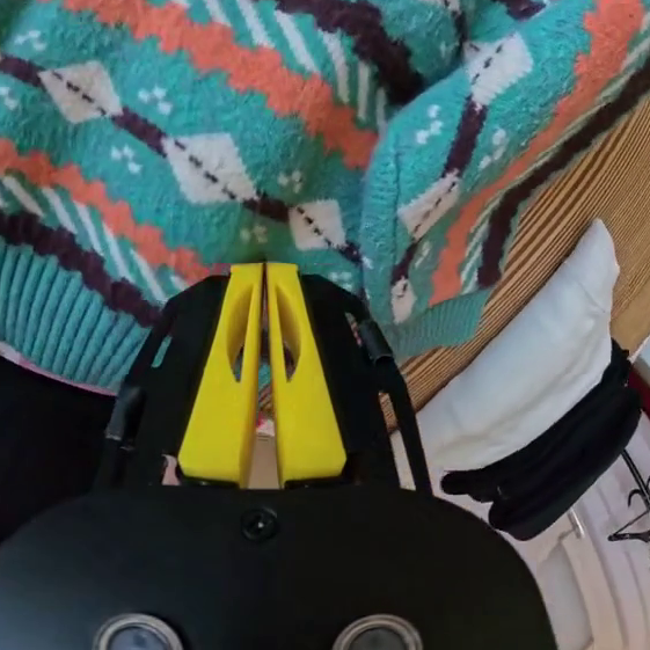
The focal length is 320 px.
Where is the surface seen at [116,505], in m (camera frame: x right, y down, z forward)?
(-0.034, 0.033, 0.045)

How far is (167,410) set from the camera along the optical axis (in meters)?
0.07

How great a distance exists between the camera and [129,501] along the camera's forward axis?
4.6 centimetres

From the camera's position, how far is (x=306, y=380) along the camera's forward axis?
8.0 cm

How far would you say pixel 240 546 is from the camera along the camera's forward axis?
45 mm

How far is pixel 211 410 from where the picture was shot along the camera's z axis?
7.0 centimetres

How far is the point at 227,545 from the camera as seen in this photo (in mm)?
45

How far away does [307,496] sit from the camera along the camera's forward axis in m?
0.05

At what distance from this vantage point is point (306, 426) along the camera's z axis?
71 mm
